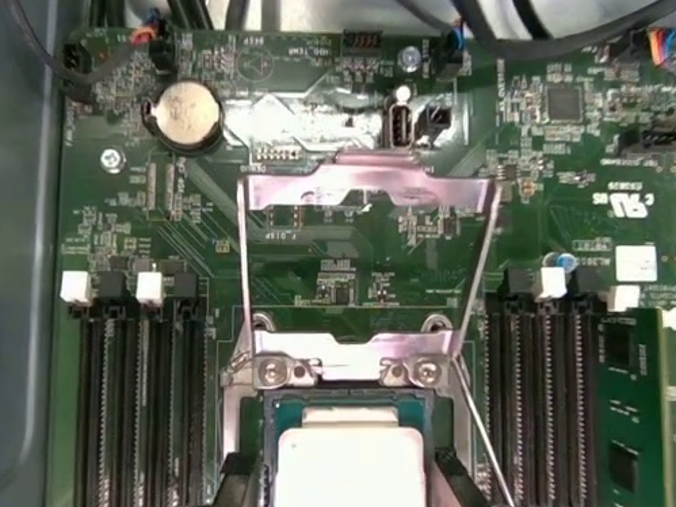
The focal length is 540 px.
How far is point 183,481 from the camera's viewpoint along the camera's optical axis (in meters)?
0.158

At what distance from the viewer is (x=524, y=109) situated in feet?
0.590

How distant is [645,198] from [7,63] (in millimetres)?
196

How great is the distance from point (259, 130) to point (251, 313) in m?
0.058

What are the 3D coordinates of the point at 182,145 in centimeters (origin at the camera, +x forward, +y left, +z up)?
(16.4, 4.8, 3.3)

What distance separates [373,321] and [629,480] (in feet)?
0.273

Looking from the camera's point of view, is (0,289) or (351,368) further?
(351,368)

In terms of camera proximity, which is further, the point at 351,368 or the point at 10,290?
the point at 351,368

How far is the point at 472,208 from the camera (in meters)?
0.174

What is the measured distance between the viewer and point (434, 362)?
16.4cm

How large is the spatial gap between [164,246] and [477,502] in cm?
11.2

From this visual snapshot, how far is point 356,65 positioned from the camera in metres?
0.176

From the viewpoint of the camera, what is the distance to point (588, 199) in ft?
0.587

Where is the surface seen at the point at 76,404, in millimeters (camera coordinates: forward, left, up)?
(156, 78, -45)

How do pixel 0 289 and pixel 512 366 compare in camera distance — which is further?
pixel 512 366

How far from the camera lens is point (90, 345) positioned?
15.7 cm

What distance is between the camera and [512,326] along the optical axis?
0.169 metres
